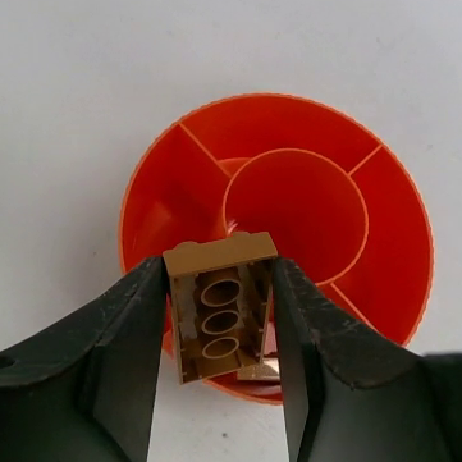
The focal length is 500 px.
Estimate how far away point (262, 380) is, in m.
0.214
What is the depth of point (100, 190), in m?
0.323
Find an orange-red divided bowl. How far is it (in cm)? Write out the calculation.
Pixel: (282, 167)
Endpoints: (138, 164), (430, 241)
Size in pixels = sqrt((430 - 138)^2 + (241 - 164)^2) = 302 px
True size ≈ 14.4 cm
Depth = focal length * true size / size in pixels = 500 * 14.4 / 302 = 23.8 cm
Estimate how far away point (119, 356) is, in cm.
8.9
